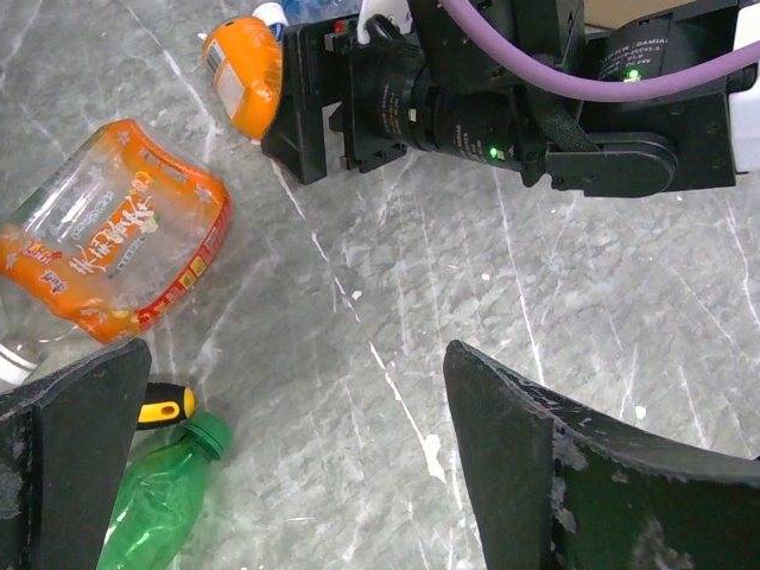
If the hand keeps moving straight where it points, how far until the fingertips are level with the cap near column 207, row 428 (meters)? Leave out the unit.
0.058

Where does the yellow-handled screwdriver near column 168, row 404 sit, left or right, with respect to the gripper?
left

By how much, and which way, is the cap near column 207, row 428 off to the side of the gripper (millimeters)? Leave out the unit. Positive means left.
+65

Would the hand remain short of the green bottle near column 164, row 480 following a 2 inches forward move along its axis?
No.

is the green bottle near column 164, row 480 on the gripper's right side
No.

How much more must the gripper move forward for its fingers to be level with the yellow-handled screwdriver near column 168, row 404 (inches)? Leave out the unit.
2.8

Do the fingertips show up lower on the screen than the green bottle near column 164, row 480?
No.

